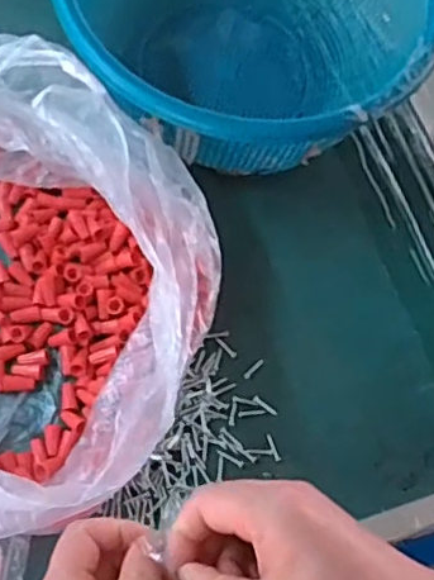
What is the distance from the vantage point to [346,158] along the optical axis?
25.25 inches

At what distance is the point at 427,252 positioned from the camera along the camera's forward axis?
2.040 feet

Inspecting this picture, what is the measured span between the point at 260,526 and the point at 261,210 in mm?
327

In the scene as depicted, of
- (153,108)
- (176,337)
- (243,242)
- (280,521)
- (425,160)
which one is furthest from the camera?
(425,160)

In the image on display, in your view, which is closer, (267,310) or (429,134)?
(267,310)

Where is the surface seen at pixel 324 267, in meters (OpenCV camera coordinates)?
(0.082, -0.014, 0.594)

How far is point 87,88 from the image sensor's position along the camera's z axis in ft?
1.687

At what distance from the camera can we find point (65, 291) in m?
0.529

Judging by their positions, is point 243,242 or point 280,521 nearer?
point 280,521

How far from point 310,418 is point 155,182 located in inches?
8.09

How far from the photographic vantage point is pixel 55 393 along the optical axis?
499 mm

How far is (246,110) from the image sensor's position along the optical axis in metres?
0.639

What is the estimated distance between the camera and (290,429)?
0.530 m

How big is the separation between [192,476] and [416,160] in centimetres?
33.9

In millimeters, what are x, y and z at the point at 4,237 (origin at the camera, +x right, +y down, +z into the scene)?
(-162, -40, 538)

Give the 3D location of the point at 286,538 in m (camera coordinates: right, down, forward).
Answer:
(0.031, 0.111, 0.312)

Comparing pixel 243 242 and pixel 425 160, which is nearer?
pixel 243 242

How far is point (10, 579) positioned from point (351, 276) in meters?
0.348

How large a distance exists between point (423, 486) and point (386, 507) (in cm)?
3.1

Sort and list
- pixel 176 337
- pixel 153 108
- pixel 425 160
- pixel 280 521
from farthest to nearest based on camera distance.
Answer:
pixel 425 160 → pixel 153 108 → pixel 176 337 → pixel 280 521

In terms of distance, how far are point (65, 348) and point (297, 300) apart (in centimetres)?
18.7

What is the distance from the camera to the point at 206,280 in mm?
529

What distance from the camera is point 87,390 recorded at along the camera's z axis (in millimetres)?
498
